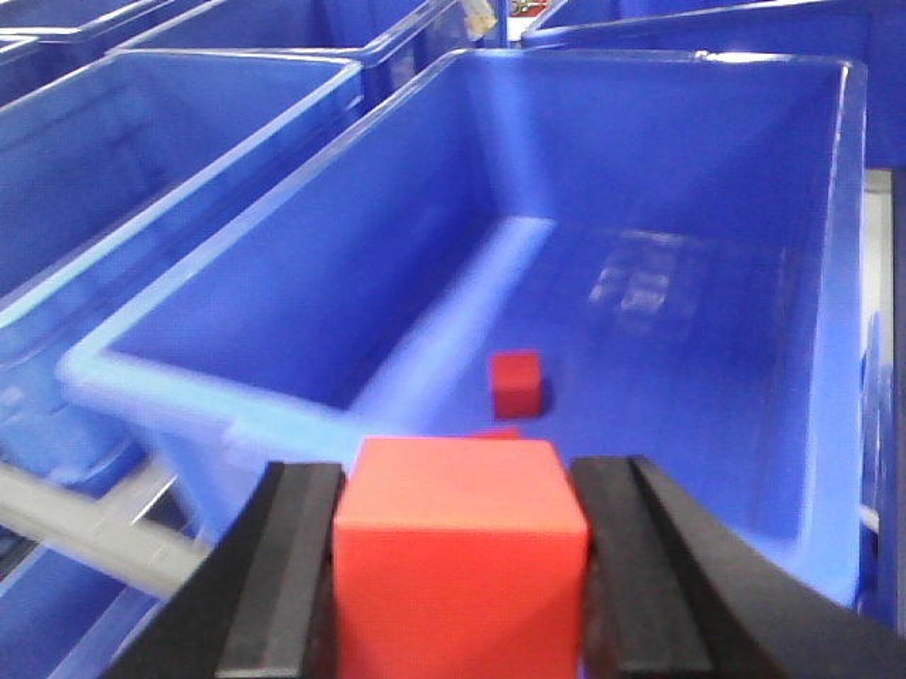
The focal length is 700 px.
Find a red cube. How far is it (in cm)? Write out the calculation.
Position in the image: (453, 511)
Edge pixels: (333, 556), (586, 556)
Apparent span = 586 - 333 = 253 px
Physical span ≈ 3.3 cm
Depth = focal length * physical span / apparent span = 700 * 3.3 / 253 = 9.1 cm
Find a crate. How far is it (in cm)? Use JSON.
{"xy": [637, 170], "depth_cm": 66.6}
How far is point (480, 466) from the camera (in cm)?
10.7
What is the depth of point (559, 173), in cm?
70.2
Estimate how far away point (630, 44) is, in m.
0.724
